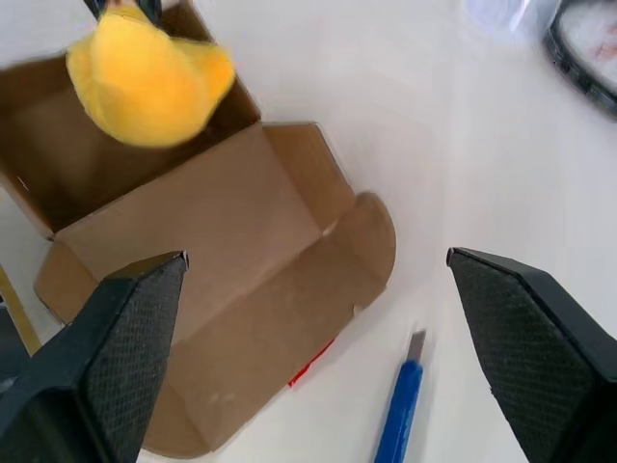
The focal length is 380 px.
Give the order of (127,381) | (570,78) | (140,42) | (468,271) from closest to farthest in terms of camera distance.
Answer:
(127,381) → (468,271) → (140,42) → (570,78)

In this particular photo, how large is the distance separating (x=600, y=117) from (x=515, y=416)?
411 millimetres

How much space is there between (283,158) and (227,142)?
0.122ft

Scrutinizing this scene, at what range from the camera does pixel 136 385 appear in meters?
0.070

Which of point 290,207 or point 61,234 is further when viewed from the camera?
point 290,207

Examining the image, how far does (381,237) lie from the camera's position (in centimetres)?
24.0

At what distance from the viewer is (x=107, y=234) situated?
18.8cm

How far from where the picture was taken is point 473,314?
0.091 metres

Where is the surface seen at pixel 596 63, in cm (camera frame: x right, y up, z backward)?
(31.3, 17.8, -39.8)

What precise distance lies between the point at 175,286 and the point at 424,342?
0.194 m

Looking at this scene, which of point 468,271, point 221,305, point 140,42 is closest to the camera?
point 468,271

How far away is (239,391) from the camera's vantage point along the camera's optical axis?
20.4cm

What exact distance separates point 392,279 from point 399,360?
5.6 cm

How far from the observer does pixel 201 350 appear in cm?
21.1

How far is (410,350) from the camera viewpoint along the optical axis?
9.49 inches

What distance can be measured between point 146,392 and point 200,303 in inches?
5.74

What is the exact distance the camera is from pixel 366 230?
0.802ft

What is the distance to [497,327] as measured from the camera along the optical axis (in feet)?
0.260

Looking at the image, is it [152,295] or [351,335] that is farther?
[351,335]

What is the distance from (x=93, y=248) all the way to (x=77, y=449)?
14.6cm

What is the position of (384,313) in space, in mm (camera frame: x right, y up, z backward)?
(55, -56, -255)

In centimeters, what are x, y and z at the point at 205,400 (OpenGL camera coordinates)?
(-5.1, -9.0, -19.9)

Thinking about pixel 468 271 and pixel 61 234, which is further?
pixel 61 234
